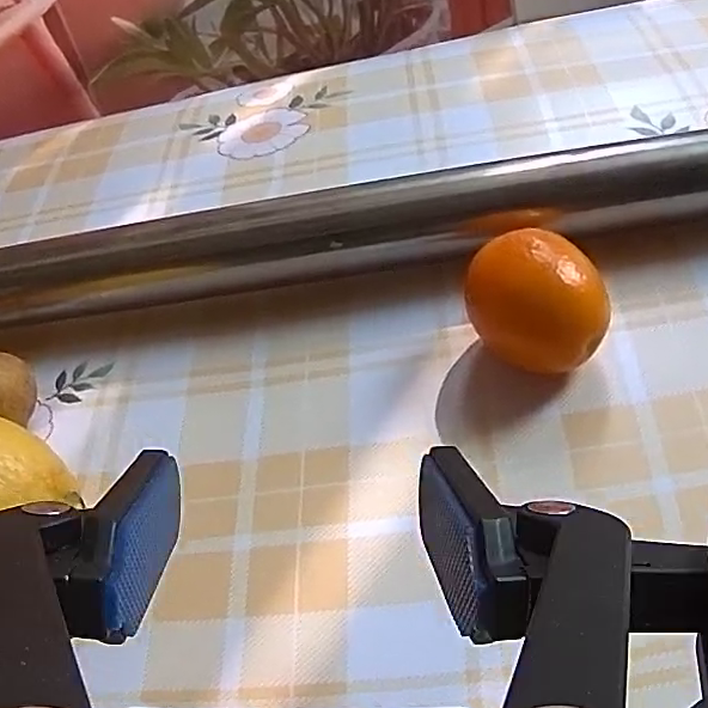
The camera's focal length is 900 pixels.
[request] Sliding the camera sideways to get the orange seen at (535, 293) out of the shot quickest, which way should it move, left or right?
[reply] left
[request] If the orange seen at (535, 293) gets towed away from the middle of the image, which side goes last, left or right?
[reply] left
